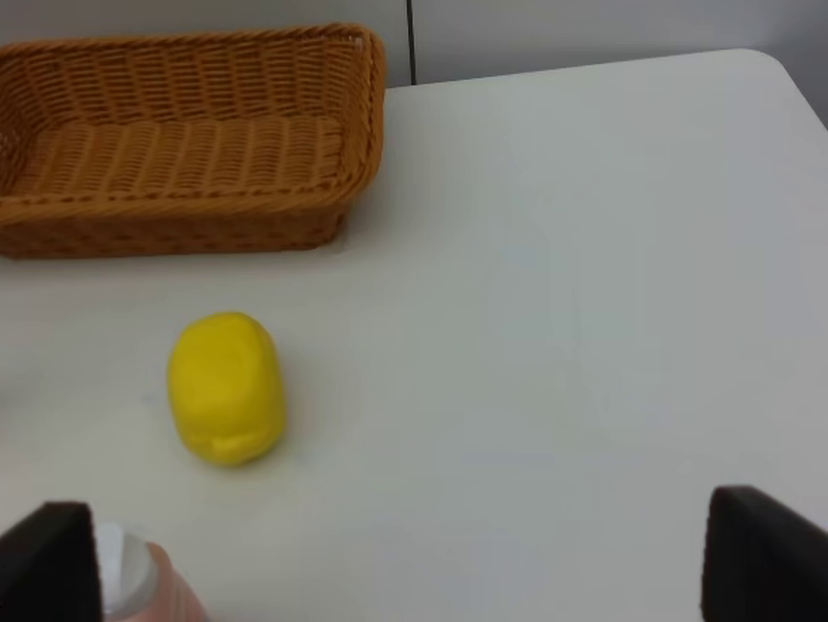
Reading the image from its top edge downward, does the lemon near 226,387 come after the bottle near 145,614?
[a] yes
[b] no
b
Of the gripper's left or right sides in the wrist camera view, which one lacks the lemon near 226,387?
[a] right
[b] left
a
